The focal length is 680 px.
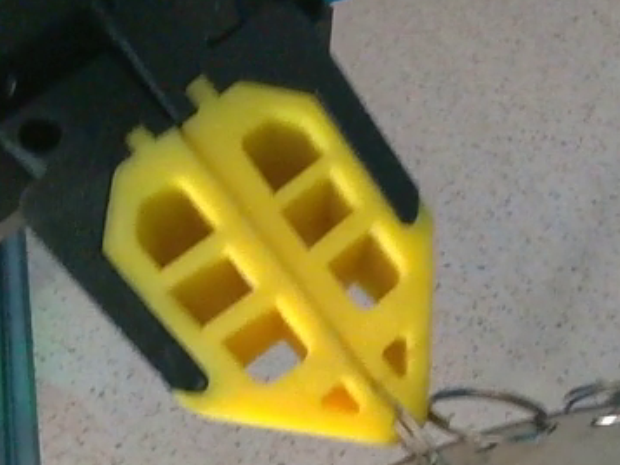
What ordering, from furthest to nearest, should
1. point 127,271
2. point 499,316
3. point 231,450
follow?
point 499,316 > point 231,450 > point 127,271

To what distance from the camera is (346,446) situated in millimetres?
320

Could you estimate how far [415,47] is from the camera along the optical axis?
20.72 inches

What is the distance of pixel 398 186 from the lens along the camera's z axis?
0.11 m

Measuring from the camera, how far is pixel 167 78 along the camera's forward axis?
102mm

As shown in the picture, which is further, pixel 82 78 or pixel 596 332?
pixel 596 332

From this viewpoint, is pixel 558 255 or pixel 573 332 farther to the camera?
pixel 558 255

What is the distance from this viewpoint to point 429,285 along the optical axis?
112 mm

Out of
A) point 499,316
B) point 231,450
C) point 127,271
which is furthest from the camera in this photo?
point 499,316

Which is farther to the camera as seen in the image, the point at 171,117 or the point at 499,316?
the point at 499,316

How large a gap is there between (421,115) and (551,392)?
0.731 feet

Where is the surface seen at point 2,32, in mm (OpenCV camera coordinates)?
(-44, -28, 100)

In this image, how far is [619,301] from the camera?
0.35 m

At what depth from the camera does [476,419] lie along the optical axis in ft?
1.05

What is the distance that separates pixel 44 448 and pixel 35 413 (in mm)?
24

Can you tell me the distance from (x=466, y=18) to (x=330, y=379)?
0.49m

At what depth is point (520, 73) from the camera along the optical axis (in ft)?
1.59

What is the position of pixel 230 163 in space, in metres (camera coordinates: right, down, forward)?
(-0.012, -0.010, 0.104)

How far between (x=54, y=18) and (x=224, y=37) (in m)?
0.02

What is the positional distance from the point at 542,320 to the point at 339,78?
0.28 meters

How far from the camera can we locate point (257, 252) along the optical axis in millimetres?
103

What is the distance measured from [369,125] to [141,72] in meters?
0.04

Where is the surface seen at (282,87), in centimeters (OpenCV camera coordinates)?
(-0.4, -2.2, 10.6)
